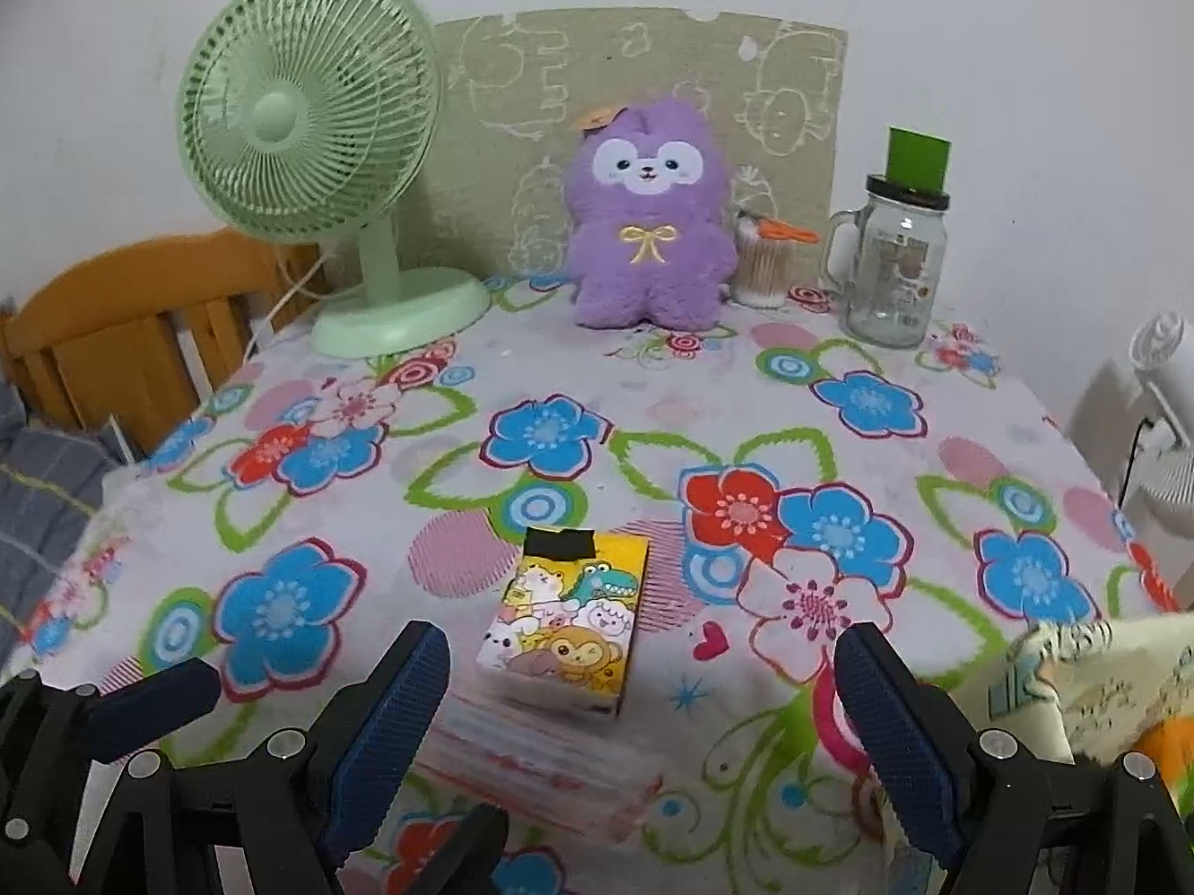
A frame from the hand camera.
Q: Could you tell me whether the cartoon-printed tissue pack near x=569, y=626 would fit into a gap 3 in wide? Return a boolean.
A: true
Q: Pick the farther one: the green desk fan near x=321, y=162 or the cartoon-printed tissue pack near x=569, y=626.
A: the green desk fan
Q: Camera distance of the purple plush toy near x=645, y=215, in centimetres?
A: ~39.3 cm
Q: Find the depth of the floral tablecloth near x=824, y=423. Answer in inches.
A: ~13.2 in
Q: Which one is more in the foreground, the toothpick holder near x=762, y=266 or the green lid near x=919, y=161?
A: the green lid
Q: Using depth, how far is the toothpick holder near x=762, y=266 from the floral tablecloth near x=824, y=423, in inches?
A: ~7.7 in
